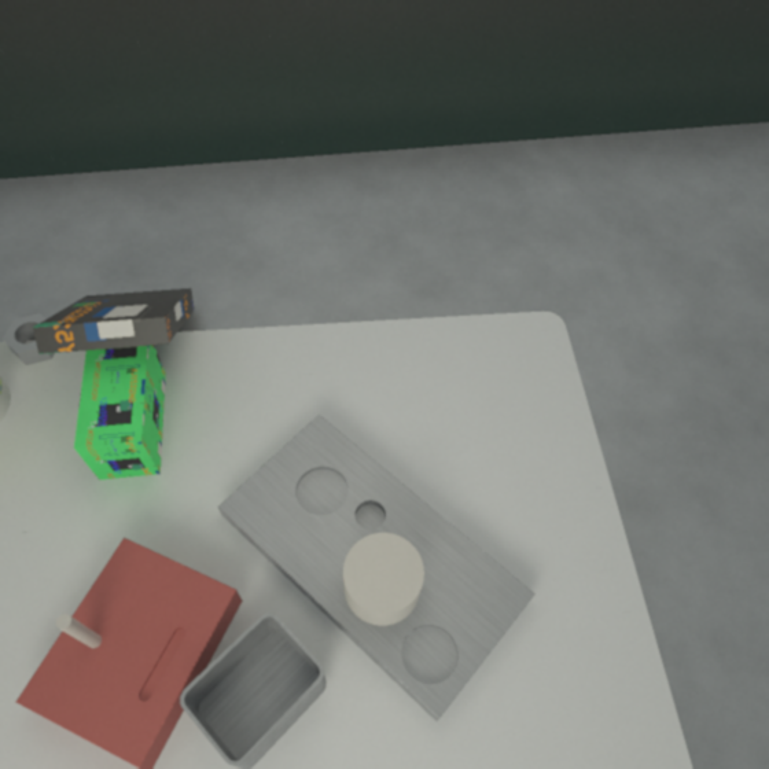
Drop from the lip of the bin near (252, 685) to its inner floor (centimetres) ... 3.9 cm
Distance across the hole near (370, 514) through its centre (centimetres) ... 2.0 cm
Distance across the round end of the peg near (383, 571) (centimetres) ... 4.7 cm
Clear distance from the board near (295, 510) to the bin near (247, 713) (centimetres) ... 2.4 cm
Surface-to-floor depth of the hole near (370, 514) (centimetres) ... 0.8 cm
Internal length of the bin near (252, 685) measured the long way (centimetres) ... 6.2 cm
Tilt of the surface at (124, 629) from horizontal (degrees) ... 0°
